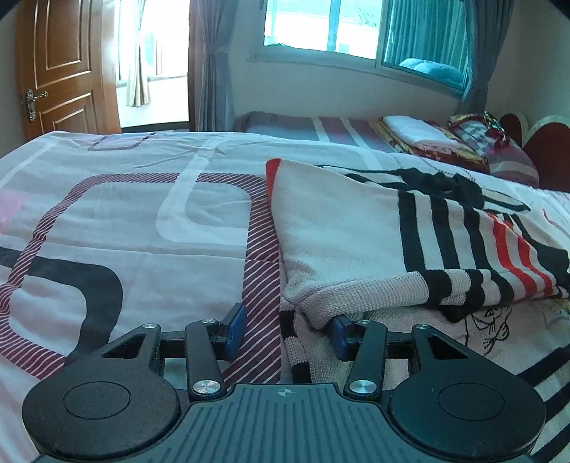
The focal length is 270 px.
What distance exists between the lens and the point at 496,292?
5.77 inches

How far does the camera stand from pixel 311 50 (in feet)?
4.615

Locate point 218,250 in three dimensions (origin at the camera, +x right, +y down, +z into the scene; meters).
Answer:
(-0.051, 0.003, 0.193)

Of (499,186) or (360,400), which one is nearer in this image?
(360,400)

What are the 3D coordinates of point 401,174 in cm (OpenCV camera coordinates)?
(15.1, -9.5, 32.2)

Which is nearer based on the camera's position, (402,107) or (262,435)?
(262,435)

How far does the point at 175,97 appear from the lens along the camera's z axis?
269.0cm

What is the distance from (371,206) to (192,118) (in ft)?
5.741

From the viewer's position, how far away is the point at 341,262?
15.9cm

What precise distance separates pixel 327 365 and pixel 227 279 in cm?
8.5

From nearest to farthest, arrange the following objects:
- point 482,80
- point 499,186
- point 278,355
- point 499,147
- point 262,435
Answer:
point 262,435 < point 278,355 < point 499,186 < point 499,147 < point 482,80

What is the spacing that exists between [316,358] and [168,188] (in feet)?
0.731

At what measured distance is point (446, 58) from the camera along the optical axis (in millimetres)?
2033

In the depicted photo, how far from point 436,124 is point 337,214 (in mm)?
1767

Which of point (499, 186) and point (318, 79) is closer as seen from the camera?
point (499, 186)

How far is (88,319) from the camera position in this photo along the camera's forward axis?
0.453ft

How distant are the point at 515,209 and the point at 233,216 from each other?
16.91 inches

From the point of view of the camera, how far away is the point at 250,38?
1315 mm

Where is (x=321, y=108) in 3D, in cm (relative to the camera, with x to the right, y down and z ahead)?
(23.0, -93.9, 164.1)

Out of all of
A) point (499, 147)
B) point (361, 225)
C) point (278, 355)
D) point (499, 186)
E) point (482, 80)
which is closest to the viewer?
point (278, 355)

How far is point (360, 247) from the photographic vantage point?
0.172 m

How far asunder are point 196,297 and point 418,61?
2.763m

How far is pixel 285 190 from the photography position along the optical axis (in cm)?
21.3
